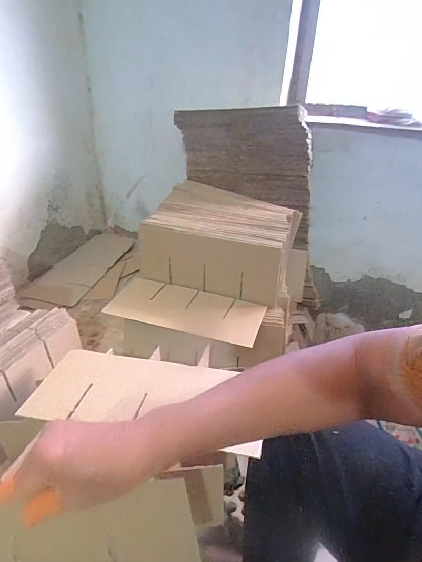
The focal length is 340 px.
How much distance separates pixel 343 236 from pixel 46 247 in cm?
89.0

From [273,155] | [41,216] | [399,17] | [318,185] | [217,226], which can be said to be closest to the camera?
[399,17]

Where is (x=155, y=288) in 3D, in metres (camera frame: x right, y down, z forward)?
(-0.122, 0.016, 0.750)

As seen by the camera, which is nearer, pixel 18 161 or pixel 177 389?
pixel 177 389

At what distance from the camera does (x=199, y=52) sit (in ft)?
2.800

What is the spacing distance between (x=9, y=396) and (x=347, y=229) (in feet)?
2.943

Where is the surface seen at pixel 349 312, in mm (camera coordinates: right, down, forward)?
(440, 101, 1079)

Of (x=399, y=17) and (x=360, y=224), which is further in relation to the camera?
(x=360, y=224)

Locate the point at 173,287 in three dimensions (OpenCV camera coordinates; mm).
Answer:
(-83, 13, 750)

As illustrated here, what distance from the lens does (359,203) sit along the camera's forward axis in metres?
0.922

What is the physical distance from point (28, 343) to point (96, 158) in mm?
752

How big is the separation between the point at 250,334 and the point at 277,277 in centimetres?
12.8

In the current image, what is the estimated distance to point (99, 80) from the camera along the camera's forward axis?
1.169 m

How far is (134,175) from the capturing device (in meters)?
1.144

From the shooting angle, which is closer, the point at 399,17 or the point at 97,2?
the point at 399,17

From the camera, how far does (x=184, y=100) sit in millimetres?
1147

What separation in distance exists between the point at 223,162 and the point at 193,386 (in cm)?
59.3

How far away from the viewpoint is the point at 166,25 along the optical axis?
2.714ft

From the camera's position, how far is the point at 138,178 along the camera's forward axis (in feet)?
3.754

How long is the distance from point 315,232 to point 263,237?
38.7 centimetres

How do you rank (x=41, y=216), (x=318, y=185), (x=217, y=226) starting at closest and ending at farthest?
1. (x=217, y=226)
2. (x=318, y=185)
3. (x=41, y=216)

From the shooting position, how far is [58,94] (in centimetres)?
93.7

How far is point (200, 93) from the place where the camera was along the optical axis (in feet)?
3.524
